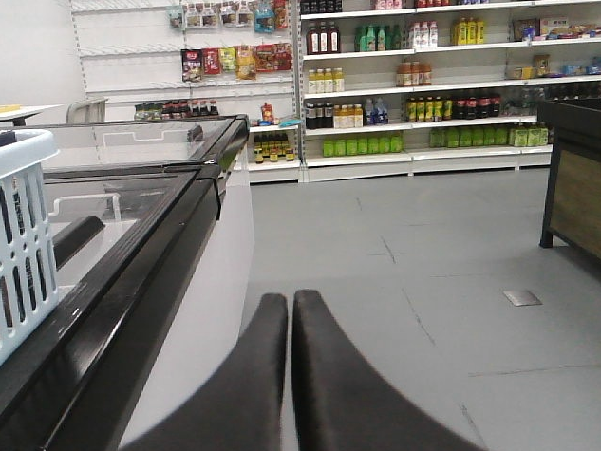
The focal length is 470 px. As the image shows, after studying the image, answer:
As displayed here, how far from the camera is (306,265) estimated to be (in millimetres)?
2444

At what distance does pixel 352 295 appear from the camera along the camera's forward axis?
2126 mm

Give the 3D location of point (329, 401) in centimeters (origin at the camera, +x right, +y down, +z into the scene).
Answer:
(0.4, 2.6, 7.2)

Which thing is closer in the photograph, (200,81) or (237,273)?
(237,273)

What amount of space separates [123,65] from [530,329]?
370.6 cm

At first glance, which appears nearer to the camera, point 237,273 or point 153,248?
point 153,248

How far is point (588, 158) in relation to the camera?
2.091m

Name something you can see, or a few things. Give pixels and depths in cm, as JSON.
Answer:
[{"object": "basket", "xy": [21, 236], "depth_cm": 34.8}]

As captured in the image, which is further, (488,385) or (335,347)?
(488,385)

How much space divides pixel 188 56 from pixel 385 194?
2039 millimetres

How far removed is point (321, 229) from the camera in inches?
115.62

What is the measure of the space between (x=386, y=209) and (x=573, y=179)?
4.040 feet

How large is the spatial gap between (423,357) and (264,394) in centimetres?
173.5

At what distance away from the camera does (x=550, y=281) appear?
2169mm

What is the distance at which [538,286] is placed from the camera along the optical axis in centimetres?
213.6

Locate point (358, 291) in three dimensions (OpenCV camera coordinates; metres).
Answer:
(0.263, 0.302, 2.153)

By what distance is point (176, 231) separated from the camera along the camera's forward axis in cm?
58.6

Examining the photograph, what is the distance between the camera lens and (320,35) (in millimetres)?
3722
